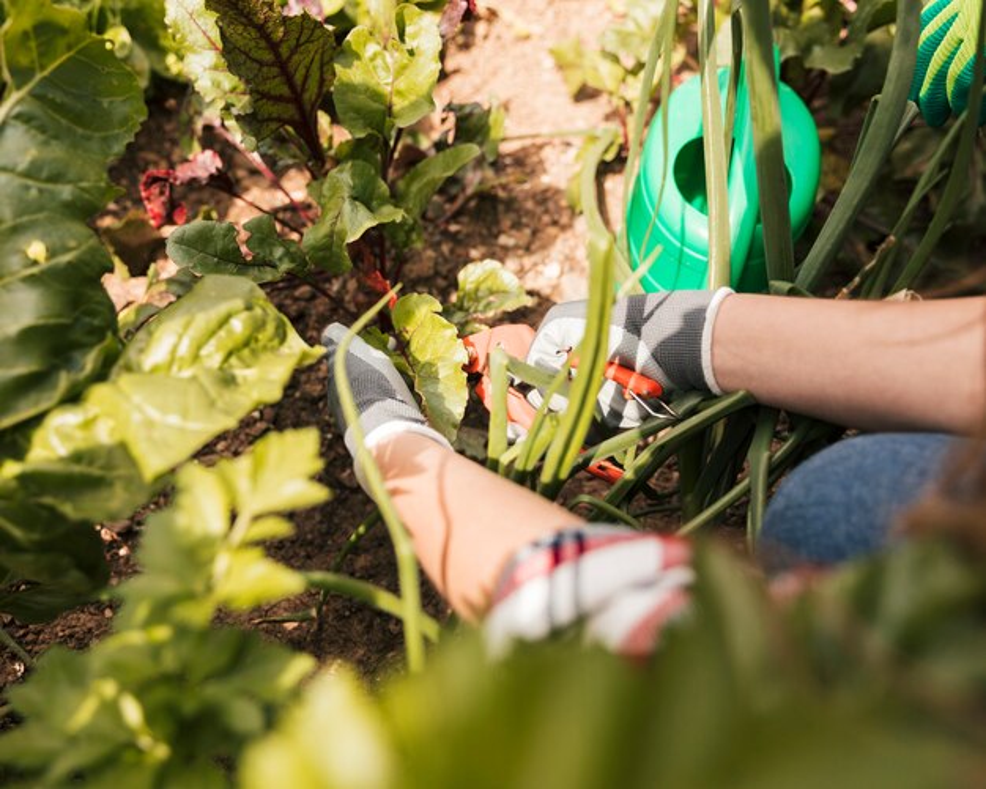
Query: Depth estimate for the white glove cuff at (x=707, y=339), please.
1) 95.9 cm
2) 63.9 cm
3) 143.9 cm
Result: 1) 95.9 cm
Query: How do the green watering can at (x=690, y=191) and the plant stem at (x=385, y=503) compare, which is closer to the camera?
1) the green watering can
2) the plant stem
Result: 2) the plant stem
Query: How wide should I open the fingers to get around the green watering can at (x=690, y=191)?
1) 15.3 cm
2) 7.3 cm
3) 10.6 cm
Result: 1) 15.3 cm
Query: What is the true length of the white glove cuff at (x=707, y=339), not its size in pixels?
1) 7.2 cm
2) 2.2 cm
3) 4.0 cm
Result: 1) 7.2 cm
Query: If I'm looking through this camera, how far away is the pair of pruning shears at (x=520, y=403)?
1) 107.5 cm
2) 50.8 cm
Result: 1) 107.5 cm
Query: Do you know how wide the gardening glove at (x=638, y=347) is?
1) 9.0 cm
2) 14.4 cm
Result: 1) 9.0 cm
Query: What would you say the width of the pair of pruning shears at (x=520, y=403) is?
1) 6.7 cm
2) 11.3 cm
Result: 1) 6.7 cm
